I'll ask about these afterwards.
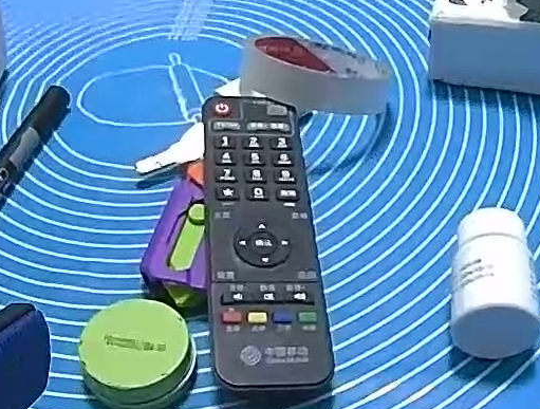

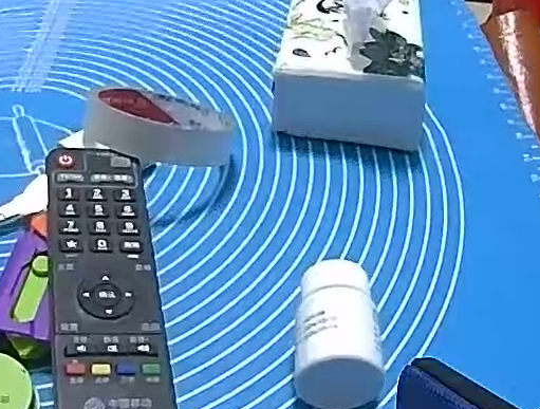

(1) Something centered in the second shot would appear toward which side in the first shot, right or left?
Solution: right
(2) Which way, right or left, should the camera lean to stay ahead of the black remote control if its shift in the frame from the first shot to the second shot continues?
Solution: left
